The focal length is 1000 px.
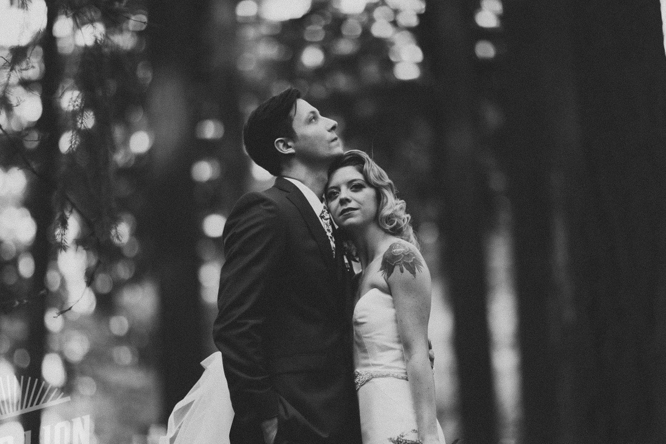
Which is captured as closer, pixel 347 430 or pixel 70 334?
pixel 347 430

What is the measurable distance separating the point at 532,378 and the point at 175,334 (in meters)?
3.49

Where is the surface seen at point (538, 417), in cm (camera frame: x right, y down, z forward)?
(188, 178, 907)

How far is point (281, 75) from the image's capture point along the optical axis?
13.2 m

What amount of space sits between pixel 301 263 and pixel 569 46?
3.66 m

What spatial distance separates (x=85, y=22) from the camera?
5.25m

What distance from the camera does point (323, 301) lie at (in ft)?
13.7

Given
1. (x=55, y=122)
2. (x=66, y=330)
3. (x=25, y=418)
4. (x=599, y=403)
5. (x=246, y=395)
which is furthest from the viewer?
(x=66, y=330)

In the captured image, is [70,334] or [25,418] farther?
[70,334]

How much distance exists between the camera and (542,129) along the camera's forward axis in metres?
9.00

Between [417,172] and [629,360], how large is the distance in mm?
7435

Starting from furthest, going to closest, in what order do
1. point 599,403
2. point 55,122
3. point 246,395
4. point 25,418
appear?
point 25,418 → point 55,122 → point 599,403 → point 246,395

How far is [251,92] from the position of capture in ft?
45.6

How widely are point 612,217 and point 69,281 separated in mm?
7212

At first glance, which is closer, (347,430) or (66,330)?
(347,430)

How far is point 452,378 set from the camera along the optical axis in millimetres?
16448

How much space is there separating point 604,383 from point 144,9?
6.94 metres

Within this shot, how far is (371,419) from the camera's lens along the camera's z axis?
4010mm

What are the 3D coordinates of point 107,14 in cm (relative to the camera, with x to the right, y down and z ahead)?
(-117, -108, 523)

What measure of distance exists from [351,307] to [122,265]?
10.3 metres

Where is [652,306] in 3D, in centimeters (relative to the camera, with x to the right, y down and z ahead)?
(200, 53, 622)

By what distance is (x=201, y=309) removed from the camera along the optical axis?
10103 mm

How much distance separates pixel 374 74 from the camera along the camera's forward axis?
1277cm
